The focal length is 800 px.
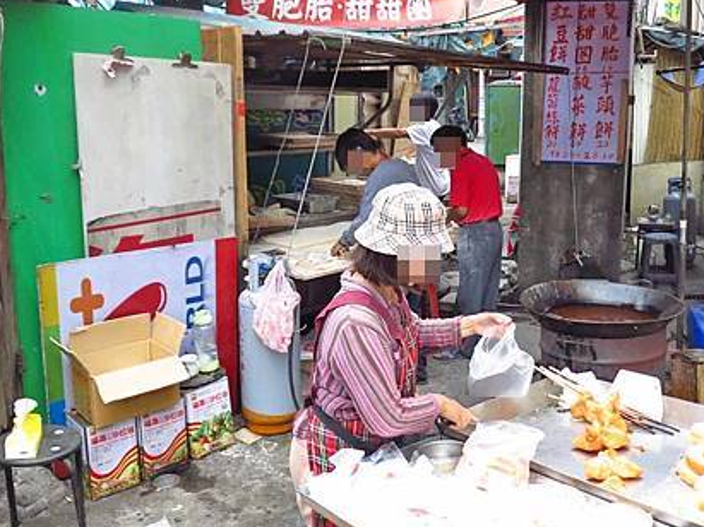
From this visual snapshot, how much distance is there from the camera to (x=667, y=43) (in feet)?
41.5

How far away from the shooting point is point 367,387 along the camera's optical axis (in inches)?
107

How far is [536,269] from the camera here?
9.40 m

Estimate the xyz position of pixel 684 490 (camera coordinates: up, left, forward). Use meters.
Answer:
(-0.73, -1.07, 2.53)

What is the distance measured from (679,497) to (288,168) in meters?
7.83

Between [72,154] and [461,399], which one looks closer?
[72,154]

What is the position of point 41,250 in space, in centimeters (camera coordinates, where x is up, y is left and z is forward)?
(8, 188, 499)

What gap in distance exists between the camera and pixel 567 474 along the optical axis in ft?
8.78

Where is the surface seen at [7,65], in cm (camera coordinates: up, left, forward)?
(113, 196, 470)

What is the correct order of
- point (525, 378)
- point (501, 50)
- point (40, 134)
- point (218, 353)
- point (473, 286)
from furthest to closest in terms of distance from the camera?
point (501, 50) > point (473, 286) > point (218, 353) > point (40, 134) > point (525, 378)

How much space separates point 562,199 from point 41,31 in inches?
236

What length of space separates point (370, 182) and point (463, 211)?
52.6 inches

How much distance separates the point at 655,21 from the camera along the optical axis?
50.2 ft

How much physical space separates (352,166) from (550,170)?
9.94ft

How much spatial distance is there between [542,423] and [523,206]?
20.9ft

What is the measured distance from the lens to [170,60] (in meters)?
5.62

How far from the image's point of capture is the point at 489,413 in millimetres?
3318

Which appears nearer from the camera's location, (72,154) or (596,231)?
(72,154)

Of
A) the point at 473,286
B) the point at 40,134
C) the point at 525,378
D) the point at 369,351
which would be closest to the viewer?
the point at 369,351

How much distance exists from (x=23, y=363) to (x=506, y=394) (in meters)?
3.09

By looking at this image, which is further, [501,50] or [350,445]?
[501,50]

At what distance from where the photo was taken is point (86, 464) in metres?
4.94

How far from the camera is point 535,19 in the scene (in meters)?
8.78
